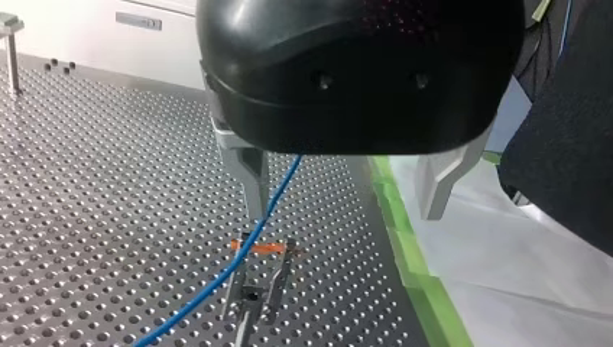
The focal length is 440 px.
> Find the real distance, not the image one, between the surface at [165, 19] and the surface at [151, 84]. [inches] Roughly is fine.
Straight line: 19 inches.
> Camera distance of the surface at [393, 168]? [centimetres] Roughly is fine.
76 centimetres.
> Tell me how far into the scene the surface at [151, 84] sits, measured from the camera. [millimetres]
Close to 809 millimetres.
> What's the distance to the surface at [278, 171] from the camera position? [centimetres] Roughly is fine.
Estimated at 65 centimetres.
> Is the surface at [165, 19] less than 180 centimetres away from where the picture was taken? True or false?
true
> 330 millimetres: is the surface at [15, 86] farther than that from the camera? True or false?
true
